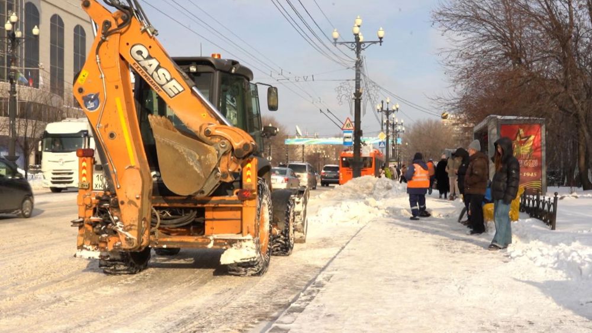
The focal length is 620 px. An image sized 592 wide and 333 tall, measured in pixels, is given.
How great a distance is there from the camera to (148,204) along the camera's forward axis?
7207 millimetres

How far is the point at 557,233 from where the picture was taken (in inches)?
390

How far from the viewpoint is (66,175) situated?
28891 millimetres

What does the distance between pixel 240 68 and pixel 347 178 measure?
39.2 m

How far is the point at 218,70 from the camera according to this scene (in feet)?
26.8

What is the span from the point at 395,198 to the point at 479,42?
7.05 metres

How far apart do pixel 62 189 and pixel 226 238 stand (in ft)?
92.3

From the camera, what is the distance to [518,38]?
23.0 meters

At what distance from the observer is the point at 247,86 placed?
29.0ft

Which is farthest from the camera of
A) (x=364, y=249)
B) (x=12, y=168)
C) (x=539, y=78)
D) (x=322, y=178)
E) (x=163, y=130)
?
(x=322, y=178)

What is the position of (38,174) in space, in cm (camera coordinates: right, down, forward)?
(-2161, 67, 5238)

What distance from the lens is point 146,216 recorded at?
7184 millimetres

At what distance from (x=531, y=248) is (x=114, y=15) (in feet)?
21.9

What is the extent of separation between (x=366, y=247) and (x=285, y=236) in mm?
1615

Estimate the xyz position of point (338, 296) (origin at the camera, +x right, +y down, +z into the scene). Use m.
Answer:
(0.45, 1.36, 6.52)

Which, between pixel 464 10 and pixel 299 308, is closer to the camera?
pixel 299 308

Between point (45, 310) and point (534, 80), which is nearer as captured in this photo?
point (45, 310)

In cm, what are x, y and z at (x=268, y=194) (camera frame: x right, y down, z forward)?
(-37, 37, 835)

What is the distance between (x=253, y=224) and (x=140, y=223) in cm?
130

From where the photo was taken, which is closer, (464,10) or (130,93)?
(130,93)

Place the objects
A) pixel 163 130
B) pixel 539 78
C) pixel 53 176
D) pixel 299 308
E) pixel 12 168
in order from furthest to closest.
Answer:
pixel 53 176, pixel 539 78, pixel 12 168, pixel 163 130, pixel 299 308

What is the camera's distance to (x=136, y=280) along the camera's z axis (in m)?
7.72

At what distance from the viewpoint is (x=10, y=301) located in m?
6.52
